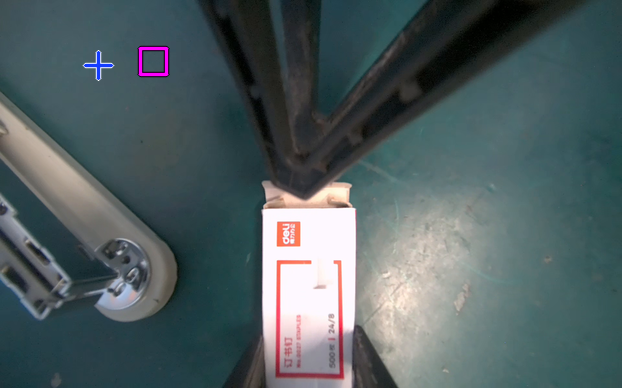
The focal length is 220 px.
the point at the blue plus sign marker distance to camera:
4.4 in.
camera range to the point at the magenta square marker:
4.4 in.
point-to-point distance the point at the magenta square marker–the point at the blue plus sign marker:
1.2 in.
